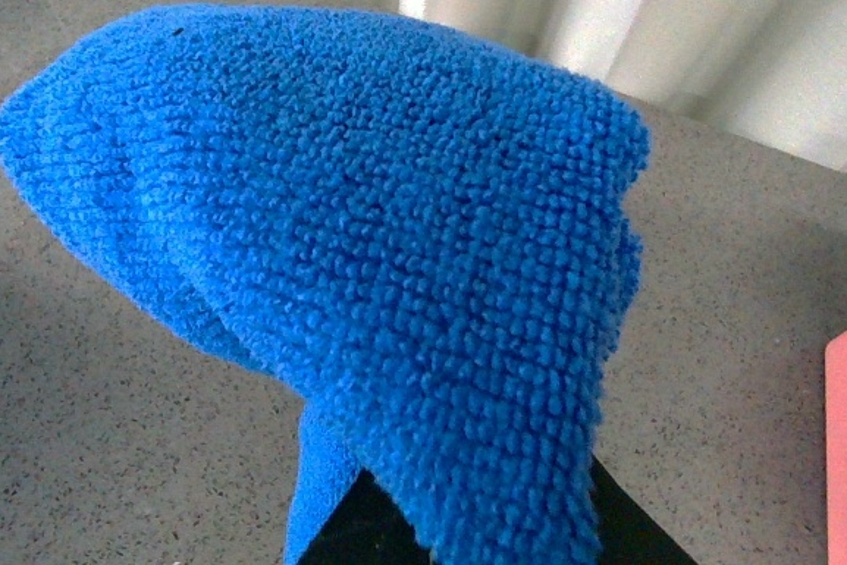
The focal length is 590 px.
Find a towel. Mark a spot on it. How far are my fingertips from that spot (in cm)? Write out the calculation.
Where the fingertips would meet: at (444, 351), depth ≈ 10.0 cm
Towel: at (355, 242), depth ≈ 6.8 cm
Ahead = object depth - fingertip depth = 6.8 - 10.0 = -3.2 cm
Right of the fingertips ≈ -1.3 cm
Down from the fingertips ≈ -2.0 cm
Straight-line distance = sqrt(ahead^2 + right^2 + down^2) = sqrt((-3.2)^2 + (-1.3)^2 + (-2.0)^2) = 4.0 cm
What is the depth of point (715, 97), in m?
0.484
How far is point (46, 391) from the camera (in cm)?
32.0
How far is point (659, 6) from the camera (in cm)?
40.0
